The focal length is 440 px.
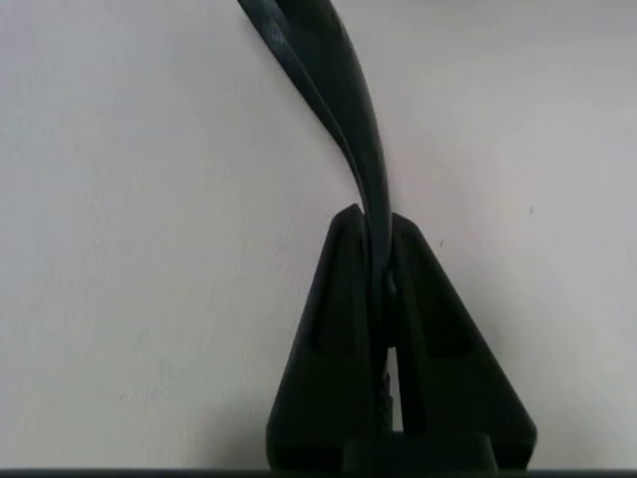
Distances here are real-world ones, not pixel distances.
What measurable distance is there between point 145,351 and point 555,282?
12.2 cm

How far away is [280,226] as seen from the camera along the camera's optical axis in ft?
0.399

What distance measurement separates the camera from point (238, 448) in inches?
4.43

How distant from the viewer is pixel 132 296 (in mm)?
114

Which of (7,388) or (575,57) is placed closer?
(7,388)

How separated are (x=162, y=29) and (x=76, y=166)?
46mm

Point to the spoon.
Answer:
[320, 80]

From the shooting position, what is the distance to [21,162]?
4.52 inches

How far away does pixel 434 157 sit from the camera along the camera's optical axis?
13.1cm

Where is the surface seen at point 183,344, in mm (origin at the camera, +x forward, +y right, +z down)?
(114, -35, 28)

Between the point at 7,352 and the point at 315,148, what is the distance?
0.094 m

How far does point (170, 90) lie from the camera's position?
0.401ft

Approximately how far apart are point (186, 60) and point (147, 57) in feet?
0.034

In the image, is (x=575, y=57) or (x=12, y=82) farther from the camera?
(x=575, y=57)

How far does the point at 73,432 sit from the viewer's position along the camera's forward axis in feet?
0.355

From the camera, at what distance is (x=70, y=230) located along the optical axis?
0.375 feet

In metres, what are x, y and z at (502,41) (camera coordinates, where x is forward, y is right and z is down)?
(0.140, 0.062, -0.066)
